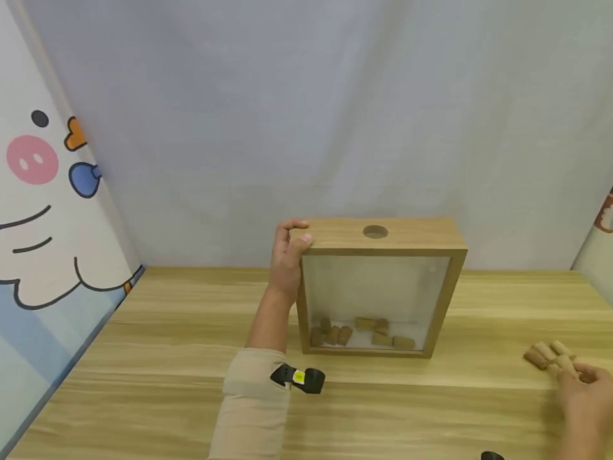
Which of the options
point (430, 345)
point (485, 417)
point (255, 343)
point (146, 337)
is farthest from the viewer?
point (146, 337)

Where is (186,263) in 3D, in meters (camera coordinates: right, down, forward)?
(-0.302, 0.094, 0.822)

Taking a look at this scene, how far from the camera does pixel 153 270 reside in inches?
32.06

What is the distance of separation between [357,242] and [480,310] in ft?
1.270

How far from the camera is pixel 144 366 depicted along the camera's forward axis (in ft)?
1.863

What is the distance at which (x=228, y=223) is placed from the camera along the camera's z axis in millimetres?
757

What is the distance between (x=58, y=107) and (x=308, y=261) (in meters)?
0.533

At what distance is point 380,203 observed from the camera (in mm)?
678

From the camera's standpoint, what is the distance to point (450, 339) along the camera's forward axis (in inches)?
23.11

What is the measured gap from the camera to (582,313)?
0.621m

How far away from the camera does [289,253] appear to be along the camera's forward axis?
0.412 metres

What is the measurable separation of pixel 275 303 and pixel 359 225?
0.162 meters

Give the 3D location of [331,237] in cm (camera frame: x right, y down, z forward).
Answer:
(3.3, 1.1, 43.2)

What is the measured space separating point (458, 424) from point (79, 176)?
31.07 inches

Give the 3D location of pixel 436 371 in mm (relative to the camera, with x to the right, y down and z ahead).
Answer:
(213, 258, 533)

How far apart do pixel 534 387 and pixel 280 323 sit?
42.2 cm

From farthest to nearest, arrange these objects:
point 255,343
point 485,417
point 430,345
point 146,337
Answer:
point 146,337
point 430,345
point 485,417
point 255,343

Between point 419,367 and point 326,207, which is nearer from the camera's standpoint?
point 419,367

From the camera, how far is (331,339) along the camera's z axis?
22.80 inches

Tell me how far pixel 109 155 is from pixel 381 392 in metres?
0.707

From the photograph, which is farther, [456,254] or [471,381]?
[471,381]

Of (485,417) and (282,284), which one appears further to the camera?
(485,417)

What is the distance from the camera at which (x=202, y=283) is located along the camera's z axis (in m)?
0.774
